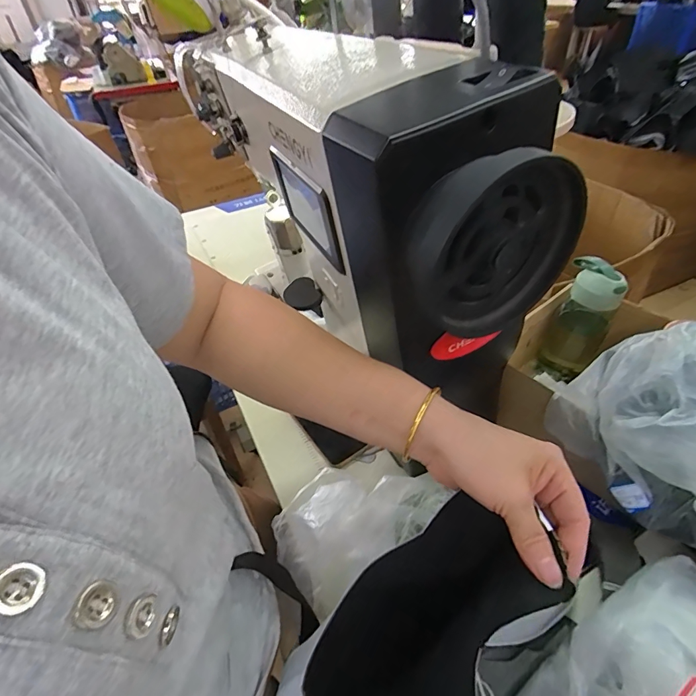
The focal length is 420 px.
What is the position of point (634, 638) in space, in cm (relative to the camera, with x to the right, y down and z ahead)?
(20.0, 20.3, 29.2)

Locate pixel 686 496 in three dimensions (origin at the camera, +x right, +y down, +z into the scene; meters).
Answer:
(0.295, 0.130, 0.365)

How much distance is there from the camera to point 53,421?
0.13 m

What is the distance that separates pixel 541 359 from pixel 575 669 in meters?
0.45

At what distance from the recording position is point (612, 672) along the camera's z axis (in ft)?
0.94

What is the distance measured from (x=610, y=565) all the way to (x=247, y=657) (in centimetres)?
34.9

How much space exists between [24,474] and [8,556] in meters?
0.02

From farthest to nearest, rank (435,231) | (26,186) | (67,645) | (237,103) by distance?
1. (237,103)
2. (435,231)
3. (26,186)
4. (67,645)

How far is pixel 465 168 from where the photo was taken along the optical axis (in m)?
0.23

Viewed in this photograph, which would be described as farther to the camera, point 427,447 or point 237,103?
point 237,103

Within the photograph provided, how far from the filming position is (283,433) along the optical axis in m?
0.59

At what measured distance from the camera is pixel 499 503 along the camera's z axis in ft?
0.87

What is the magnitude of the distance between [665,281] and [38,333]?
104.91 inches

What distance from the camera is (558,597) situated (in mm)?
260

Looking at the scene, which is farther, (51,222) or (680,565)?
(680,565)

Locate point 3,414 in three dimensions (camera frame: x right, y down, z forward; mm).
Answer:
(-102, 20, 123)

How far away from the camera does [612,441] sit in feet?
1.32

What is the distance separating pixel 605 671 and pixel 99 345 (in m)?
0.38

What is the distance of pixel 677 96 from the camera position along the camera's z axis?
193.1 cm

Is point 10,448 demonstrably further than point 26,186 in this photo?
No

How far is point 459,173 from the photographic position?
235 millimetres

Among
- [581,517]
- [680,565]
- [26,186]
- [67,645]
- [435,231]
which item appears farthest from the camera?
[680,565]

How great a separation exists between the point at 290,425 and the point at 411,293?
1.220ft
